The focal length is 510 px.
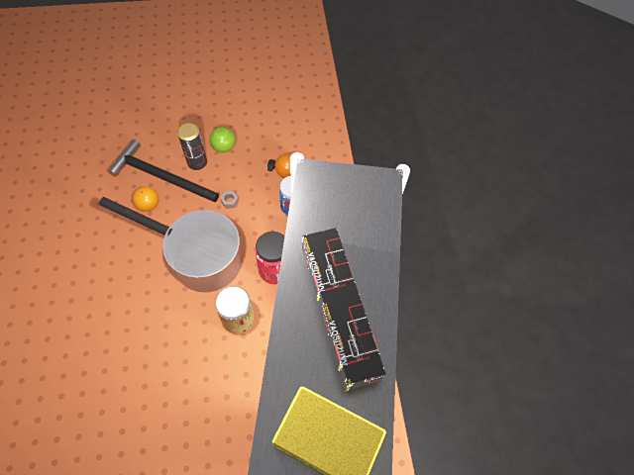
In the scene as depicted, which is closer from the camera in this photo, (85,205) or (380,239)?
(380,239)

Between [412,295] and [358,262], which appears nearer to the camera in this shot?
[358,262]

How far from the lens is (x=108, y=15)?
1607 mm

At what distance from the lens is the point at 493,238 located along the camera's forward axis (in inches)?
88.23

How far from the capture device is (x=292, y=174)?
2.515 ft

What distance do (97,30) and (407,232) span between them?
141.4 cm

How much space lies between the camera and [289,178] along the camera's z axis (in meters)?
1.225

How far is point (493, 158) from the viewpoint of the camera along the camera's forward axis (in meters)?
2.445

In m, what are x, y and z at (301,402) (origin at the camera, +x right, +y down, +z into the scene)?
(-0.017, 0.180, 0.556)

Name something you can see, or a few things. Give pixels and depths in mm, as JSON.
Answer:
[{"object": "hammer", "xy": [158, 172], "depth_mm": 1308}, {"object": "can", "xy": [235, 309], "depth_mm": 1054}, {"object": "jar", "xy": [269, 255], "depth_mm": 1089}, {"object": "box", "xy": [342, 310], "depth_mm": 593}]

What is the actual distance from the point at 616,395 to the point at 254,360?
1.562 meters

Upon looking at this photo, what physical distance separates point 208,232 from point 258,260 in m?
0.206

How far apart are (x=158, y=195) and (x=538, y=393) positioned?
5.161 feet

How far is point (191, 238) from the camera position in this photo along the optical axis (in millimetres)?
1245

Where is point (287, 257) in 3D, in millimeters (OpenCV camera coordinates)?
(-38, 27, 667)

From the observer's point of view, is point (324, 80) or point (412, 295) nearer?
point (324, 80)

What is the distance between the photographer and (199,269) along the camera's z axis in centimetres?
120.8

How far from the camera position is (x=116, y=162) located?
131.6 cm
